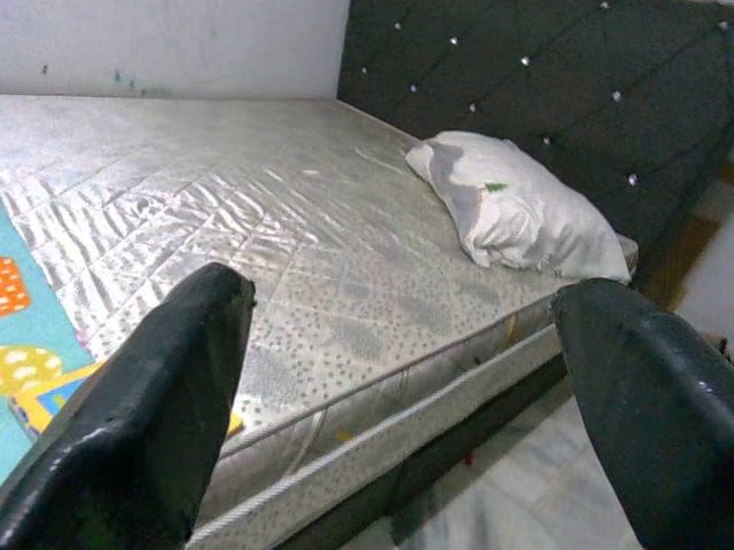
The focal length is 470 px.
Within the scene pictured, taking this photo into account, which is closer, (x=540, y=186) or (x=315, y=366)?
(x=315, y=366)

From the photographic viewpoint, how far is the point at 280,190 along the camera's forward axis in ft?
3.43

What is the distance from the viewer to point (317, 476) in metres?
0.56

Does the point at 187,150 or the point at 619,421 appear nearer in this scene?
the point at 619,421

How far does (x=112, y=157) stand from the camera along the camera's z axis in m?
1.02

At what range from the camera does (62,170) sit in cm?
92.5

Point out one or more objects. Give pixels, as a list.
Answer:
- dark tufted headboard (516, 80)

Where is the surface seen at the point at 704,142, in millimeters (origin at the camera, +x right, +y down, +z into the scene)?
(765, -289, 1076)

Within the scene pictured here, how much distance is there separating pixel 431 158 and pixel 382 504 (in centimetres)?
80.9

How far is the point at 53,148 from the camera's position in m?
1.00

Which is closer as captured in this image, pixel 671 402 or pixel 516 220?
pixel 671 402

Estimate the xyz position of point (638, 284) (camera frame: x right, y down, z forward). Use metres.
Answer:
(0.729, 0.041, 1.274)

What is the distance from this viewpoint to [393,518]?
87.0cm

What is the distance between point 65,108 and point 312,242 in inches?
33.52

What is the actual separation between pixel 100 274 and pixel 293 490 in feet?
1.36

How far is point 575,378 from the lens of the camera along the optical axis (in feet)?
0.32

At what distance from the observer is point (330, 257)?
0.84m

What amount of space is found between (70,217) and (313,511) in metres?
0.62
